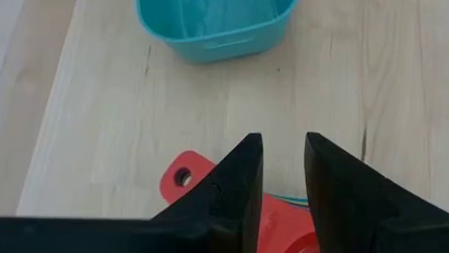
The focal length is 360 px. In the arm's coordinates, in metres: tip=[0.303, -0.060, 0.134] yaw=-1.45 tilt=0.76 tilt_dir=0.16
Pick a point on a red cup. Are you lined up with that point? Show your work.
Red cup: pixel (195, 171)
Going straight down, the gripper lands at: (273, 197)
Error right in the picture ~ -0.042 m
Error up in the picture ~ 0.007 m
Picture right, in the arm's axes = (cos(yaw), sin(yaw)) = (cos(-1.45), sin(-1.45)) = (0.121, -0.993)
Picture up, in the arm's axes = (-sin(yaw), cos(yaw)) = (0.993, 0.121)
Move = error right * picture right + error up * picture up = -0.042 * (0.121, -0.993) + 0.007 * (0.993, 0.121) = (0.002, 0.043) m
Target = tip + move = (0.303, -0.060) + (0.002, 0.043) = (0.305, -0.017) m
Length of the move = sqrt(0.002**2 + 0.043**2) = 0.043 m
Lined up (within 0.02 m)? 0.043 >= 0.02, so no
